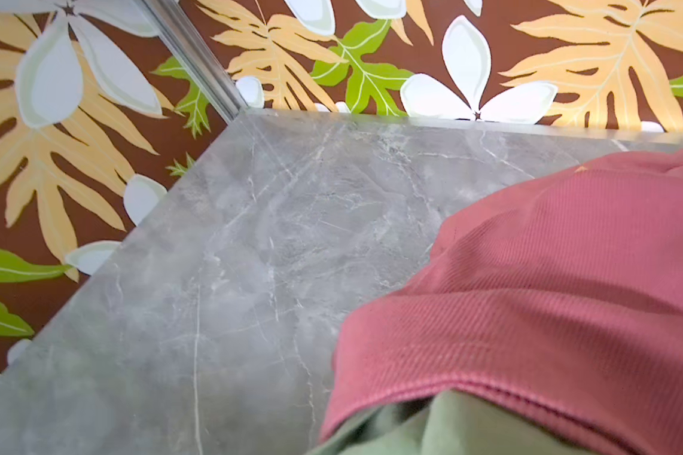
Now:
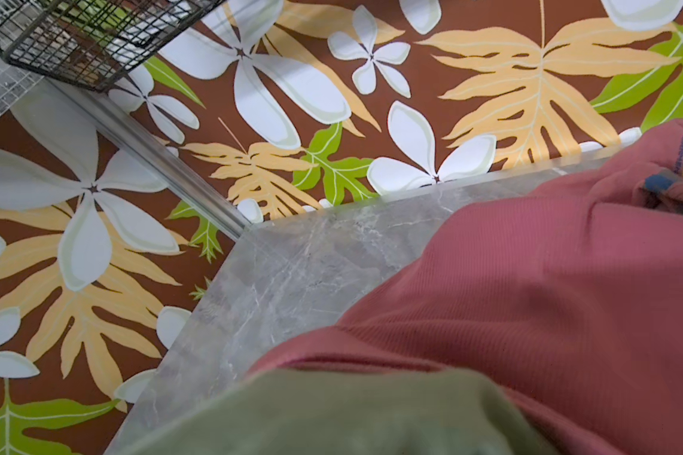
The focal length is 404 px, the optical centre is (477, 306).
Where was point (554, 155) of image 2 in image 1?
[611, 125]
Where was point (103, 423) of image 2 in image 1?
[48, 287]
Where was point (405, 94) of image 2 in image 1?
[475, 10]
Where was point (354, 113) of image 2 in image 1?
[409, 15]
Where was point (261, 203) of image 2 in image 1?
[266, 86]
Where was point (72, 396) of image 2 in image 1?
[16, 249]
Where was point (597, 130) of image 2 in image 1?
[666, 112]
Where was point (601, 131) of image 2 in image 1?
[669, 115]
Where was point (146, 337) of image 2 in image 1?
[110, 204]
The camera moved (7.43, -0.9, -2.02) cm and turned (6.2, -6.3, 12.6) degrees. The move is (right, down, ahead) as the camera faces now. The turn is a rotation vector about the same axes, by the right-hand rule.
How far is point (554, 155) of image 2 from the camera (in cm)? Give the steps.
Same point in image 1: (611, 125)
Lens distortion: small, but non-square pixels can throw off triangulation
Depth by eye ~ 50.4 cm
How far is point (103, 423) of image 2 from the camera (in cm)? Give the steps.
Same point in image 1: (48, 287)
Lens distortion: small, but non-square pixels can throw off triangulation
Depth by eye ~ 63.8 cm
